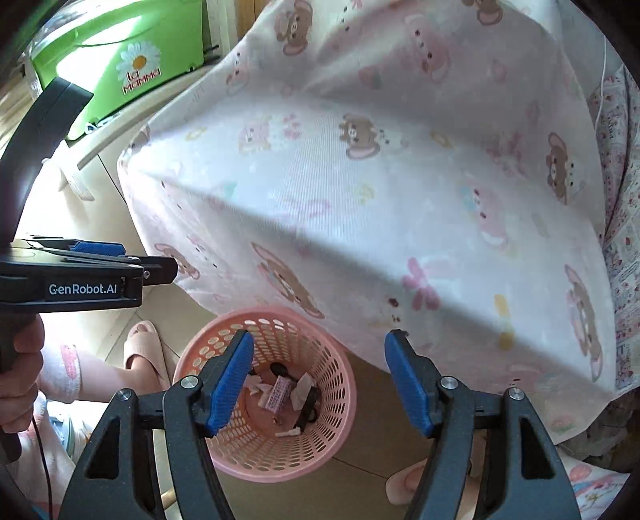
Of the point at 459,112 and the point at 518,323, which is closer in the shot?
the point at 518,323

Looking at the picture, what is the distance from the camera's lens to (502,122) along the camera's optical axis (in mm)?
179

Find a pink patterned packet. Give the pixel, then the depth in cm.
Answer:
(279,393), 41.7 cm

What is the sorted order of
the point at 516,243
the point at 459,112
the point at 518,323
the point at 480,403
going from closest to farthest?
the point at 480,403 < the point at 518,323 < the point at 516,243 < the point at 459,112

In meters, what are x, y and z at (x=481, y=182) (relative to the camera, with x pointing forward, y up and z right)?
(0.174, 0.078, 0.143)

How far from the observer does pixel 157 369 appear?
0.43 meters

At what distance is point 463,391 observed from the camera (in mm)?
65

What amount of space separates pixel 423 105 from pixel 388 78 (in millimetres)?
50

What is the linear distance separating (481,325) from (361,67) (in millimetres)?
280

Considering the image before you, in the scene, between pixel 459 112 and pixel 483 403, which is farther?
pixel 459 112

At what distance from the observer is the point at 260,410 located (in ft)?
1.43

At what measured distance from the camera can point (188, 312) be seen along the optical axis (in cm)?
54.9

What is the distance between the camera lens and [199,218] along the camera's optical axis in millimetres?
183

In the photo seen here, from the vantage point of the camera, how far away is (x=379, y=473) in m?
0.36

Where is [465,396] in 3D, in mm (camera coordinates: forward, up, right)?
(62, -42, 48)

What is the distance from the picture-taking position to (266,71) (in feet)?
0.81

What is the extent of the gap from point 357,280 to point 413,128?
201 millimetres

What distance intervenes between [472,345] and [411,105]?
255 mm
